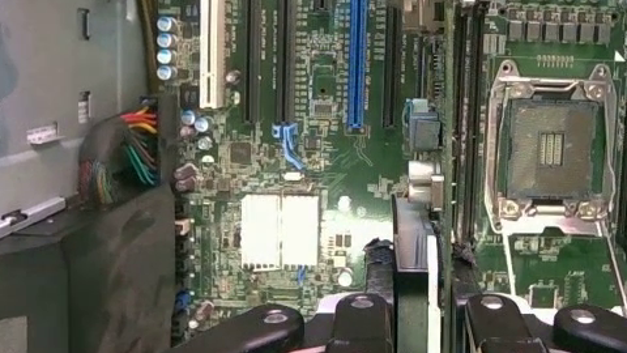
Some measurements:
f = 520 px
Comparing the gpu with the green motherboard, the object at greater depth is the green motherboard.
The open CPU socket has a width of 75 millimeters.
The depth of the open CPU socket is 303 millimeters.
